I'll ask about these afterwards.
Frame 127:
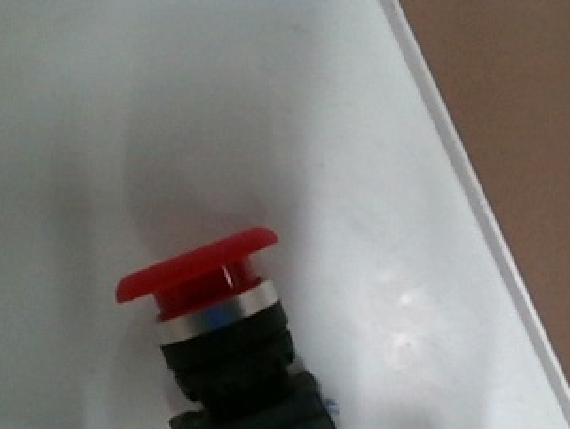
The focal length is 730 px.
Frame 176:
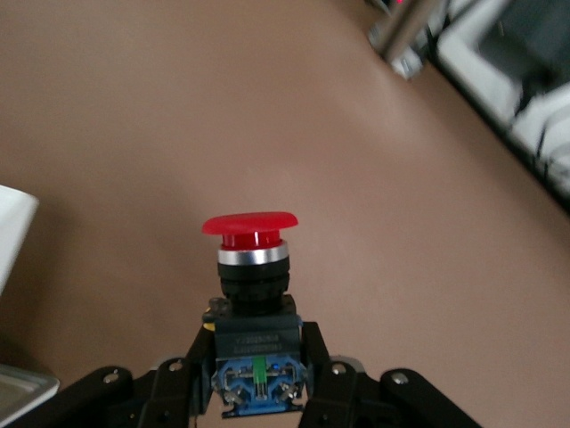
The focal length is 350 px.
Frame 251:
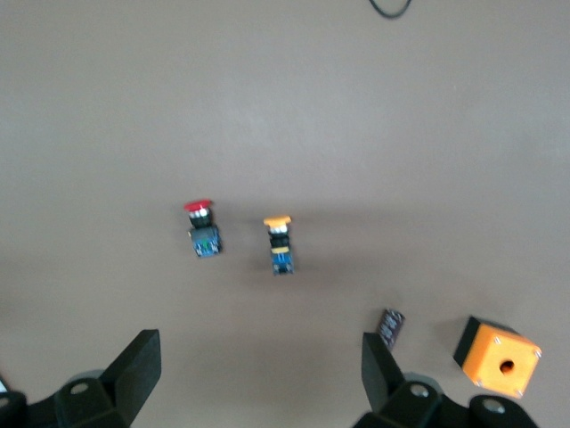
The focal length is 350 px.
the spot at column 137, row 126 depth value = 48.9 centimeters
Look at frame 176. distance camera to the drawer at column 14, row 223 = 27.6 centimeters
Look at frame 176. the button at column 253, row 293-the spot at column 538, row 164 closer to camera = The button at column 253, row 293
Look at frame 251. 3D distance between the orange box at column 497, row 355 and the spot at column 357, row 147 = 35.1 centimeters
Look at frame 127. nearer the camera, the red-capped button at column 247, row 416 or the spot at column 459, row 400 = The red-capped button at column 247, row 416
